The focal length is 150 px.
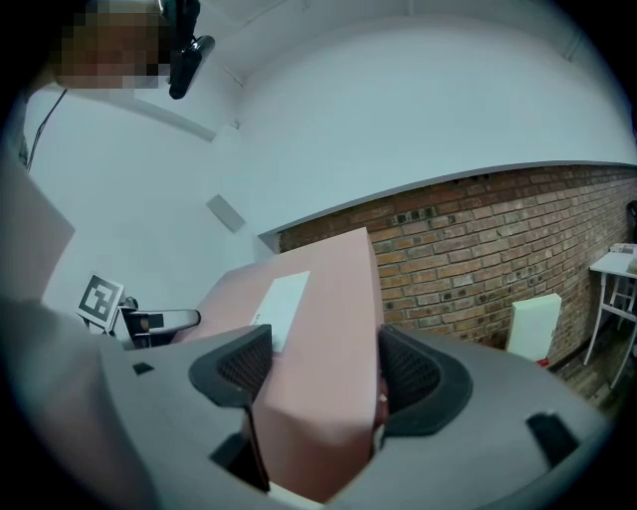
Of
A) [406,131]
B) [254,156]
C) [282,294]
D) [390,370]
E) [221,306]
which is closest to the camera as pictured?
[390,370]

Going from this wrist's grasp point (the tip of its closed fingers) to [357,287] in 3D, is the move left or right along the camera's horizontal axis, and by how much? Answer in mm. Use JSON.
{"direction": "right", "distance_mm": 35}

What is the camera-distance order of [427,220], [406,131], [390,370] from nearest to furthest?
[390,370], [406,131], [427,220]

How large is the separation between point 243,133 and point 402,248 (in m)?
1.30

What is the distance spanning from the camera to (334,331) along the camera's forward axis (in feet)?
0.30

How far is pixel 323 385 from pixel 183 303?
0.78 m

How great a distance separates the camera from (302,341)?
3.68 inches

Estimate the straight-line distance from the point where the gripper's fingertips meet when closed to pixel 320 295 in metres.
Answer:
0.02

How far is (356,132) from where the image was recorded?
1.856ft

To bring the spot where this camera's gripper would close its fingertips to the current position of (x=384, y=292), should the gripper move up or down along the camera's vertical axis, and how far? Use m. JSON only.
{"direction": "down", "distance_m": 0.138}

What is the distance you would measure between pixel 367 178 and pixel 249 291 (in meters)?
0.61

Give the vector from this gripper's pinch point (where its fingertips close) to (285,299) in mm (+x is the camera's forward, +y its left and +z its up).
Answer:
(14, 22, 15)

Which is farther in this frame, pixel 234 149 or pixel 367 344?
pixel 234 149

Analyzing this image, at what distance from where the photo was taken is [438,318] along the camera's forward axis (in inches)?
23.31

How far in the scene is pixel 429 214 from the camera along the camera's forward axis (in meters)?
0.60

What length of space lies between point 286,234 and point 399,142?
77.7cm

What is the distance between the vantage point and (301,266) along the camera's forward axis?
0.457ft

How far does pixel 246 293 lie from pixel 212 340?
87 mm

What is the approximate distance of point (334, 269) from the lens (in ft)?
0.40

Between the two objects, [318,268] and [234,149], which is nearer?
[318,268]

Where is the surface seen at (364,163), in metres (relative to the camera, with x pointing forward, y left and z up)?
(0.567, -0.191, 0.383)

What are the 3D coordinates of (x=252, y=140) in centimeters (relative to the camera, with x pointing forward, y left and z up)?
(82.0, 45.4, 76.3)

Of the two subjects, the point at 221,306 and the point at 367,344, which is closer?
the point at 367,344

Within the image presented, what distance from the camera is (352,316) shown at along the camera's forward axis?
9.4cm

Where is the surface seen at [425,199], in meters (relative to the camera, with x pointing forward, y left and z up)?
(0.601, -0.499, 0.257)

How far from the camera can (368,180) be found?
1.864ft

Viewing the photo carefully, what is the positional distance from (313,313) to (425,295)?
2.438ft
